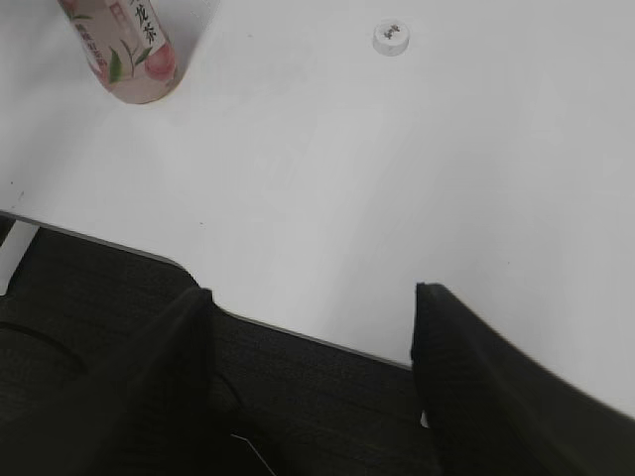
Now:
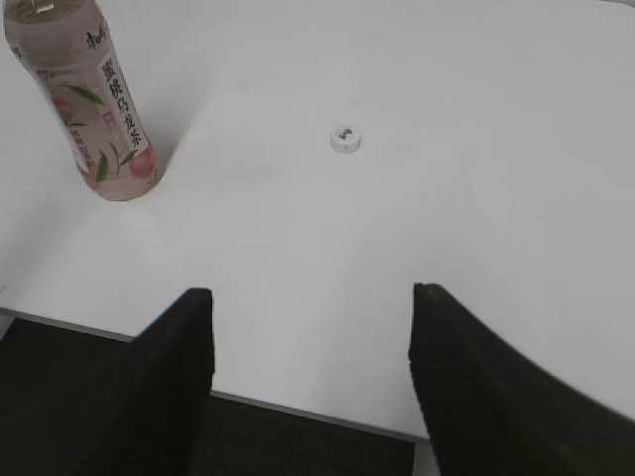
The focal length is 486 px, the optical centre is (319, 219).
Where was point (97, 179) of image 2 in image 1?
[111, 80]
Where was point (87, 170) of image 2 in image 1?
[99, 69]
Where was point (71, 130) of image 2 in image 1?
[76, 24]
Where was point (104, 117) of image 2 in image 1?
[112, 9]
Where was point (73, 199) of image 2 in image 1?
[88, 100]
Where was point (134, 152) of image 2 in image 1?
[149, 49]
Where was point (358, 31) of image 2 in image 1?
out of view
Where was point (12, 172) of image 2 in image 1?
[23, 65]
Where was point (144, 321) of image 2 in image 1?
[165, 239]
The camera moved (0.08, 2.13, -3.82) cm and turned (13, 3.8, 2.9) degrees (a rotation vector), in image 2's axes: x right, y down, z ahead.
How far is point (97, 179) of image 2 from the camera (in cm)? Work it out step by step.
Match in image 1: (111, 80)
Lens distortion: small
Corrected for the turn = (111, 80) rotated by (-13, -3.8, -2.9) degrees = (76, 203)
Shift in y = 203 - 179 = 24 px
Pixels from centre = 203 - 219 = -16 px
Depth = (focal length * move down - pixels from centre * move ahead) / shift = (486 * 2.13 - (-16) * (-3.82)) / 24 = (1035.18 - 61.12) / 24 = 974.06 / 24 = 40.6 cm
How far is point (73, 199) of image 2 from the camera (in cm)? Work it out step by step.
Match in image 1: (88, 100)
Lens distortion: small
Corrected for the turn = (88, 100) rotated by (-13, -3.8, -2.9) degrees = (51, 223)
Shift in y = 223 - 199 = 24 px
Pixels from centre = 223 - 219 = 4 px
Depth = (focal length * move down - pixels from centre * move ahead) / shift = (486 * 2.13 - 4 * (-3.82)) / 24 = (1035.18 - (-15.28)) / 24 = 1050.46 / 24 = 43.8 cm
